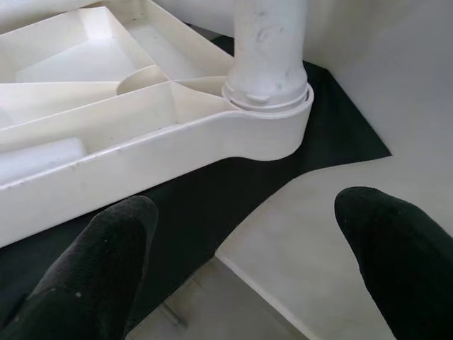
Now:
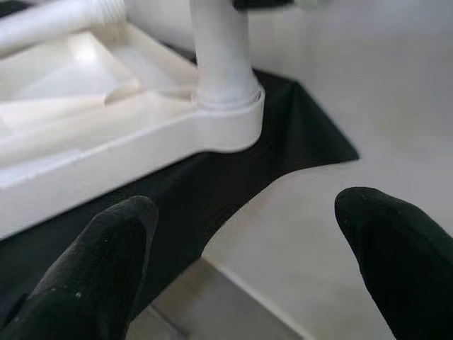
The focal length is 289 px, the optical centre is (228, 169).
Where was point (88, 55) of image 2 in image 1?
[103, 33]
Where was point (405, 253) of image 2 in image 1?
on the gripper
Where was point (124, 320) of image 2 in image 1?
on the gripper
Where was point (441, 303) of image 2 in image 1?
on the gripper
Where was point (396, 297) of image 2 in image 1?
on the gripper
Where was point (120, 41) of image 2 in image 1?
[135, 21]
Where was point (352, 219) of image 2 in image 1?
on the gripper
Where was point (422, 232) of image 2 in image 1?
on the gripper
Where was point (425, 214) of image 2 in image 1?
on the gripper
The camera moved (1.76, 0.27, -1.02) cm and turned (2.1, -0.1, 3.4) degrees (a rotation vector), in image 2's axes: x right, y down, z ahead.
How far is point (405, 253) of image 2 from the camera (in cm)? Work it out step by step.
Match in image 1: it moves with the camera, so can't triangulate
Depth: about 6.9 cm
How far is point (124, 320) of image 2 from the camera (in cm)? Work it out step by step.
Match in image 1: it moves with the camera, so can't triangulate
Depth: about 6.8 cm
